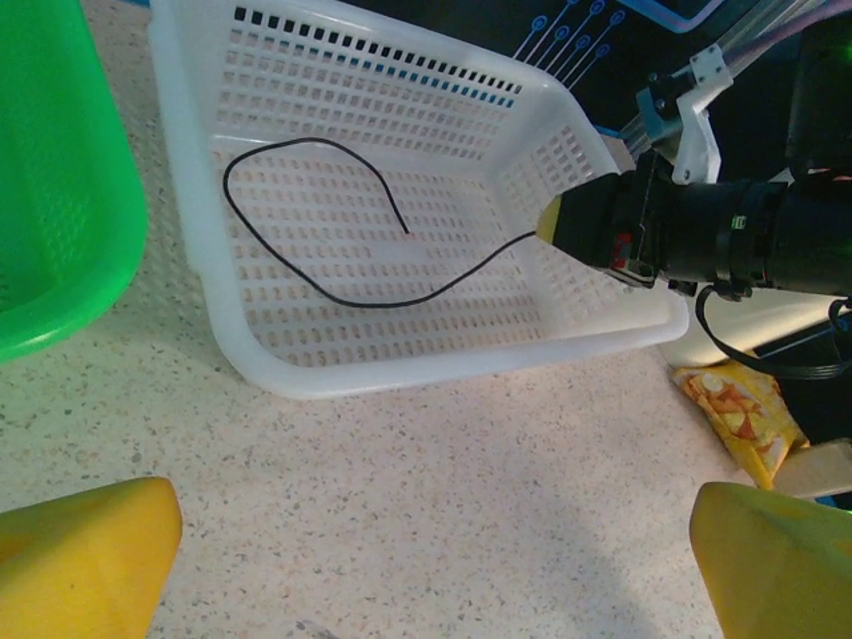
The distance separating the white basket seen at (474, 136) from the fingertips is 432 millimeters.
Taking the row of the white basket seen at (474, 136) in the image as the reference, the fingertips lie below it.
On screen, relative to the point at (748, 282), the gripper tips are lower.
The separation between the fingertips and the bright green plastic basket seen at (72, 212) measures 232 millimeters.
